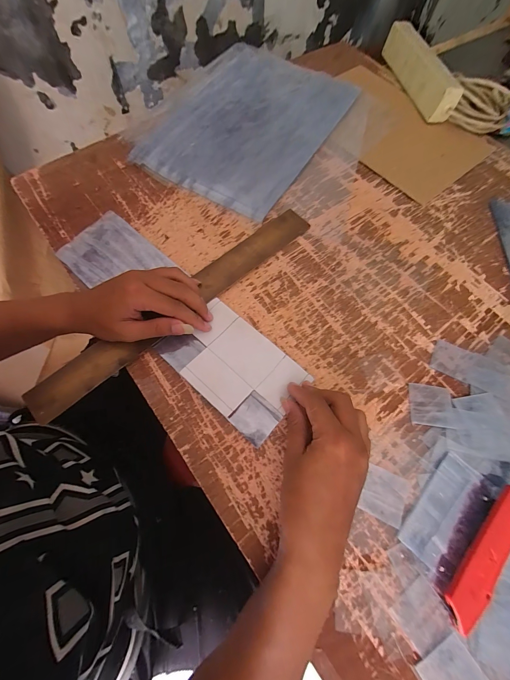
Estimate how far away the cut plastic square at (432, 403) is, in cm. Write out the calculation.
Edges: (409, 406), (453, 406)
True span ~ 5.2 cm
Apparent span = 453 - 409 = 44 px
Focal length ~ 270 px
Depth = focal length * true span / apparent span = 270 * 5.2 / 44 = 31.9 cm
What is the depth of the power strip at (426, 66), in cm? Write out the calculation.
Edges: (388, 34), (451, 113)
True span ~ 19.8 cm
Apparent span = sqrt((451 - 388)**2 + (113 - 34)**2) = 101 px
Depth = focal length * true span / apparent span = 270 * 19.8 / 101 = 52.9 cm
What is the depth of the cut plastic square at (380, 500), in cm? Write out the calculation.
Edges: (392, 473), (378, 519)
True span ~ 5.1 cm
Apparent span = sqrt((392 - 378)**2 + (519 - 473)**2) = 48 px
Depth = focal length * true span / apparent span = 270 * 5.1 / 48 = 28.7 cm
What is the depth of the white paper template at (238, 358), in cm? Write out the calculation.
Edges: (194, 334), (283, 410)
True span ~ 14.3 cm
Apparent span = sqrt((283 - 194)**2 + (410 - 334)**2) = 117 px
Depth = focal length * true span / apparent span = 270 * 14.3 / 117 = 33.0 cm
